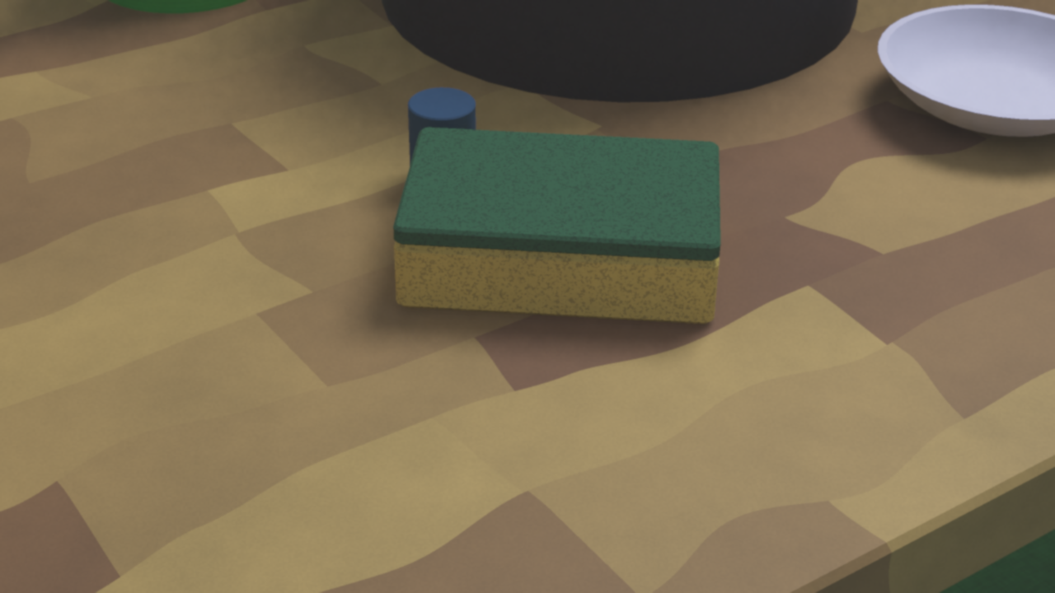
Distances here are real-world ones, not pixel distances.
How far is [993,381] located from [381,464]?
17.6 centimetres

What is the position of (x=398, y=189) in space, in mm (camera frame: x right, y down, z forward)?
(-43, -36, 570)

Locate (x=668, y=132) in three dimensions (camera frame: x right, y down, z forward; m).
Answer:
(0.050, -0.058, 0.604)

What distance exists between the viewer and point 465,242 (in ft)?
1.628

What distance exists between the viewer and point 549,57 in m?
0.616

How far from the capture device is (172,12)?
679 millimetres

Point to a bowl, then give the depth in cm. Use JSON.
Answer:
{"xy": [977, 67], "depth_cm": 63.9}

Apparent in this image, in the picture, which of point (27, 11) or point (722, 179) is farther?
point (27, 11)

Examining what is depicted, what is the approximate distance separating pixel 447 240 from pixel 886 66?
197mm

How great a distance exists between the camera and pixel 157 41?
0.659 meters

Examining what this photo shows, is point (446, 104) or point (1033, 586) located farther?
point (1033, 586)

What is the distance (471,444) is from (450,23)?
222 mm

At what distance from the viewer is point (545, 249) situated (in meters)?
0.495

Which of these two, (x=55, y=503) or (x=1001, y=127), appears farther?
(x=1001, y=127)

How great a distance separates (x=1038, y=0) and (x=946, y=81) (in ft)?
0.318

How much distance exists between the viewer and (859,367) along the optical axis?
1.611ft

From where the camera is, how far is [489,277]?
0.502 m

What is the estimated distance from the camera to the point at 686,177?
521 millimetres
